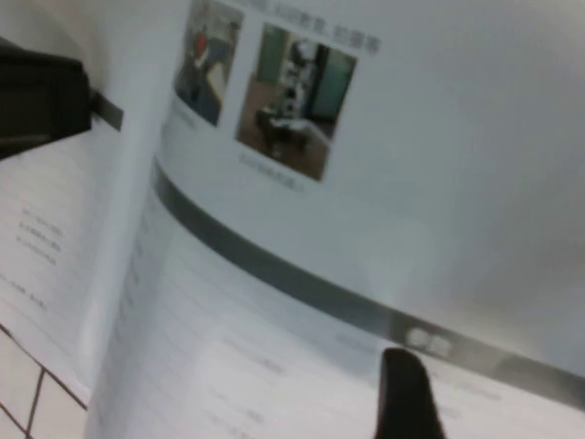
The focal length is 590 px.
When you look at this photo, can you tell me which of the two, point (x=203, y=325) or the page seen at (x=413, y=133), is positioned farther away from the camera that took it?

point (x=203, y=325)

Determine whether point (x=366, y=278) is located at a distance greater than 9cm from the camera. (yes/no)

yes

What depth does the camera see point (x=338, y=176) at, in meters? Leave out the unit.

0.138

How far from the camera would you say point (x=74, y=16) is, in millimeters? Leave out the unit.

189

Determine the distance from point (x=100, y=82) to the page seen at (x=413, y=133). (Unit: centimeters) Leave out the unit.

10.7

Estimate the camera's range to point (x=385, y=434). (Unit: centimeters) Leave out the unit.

8.5

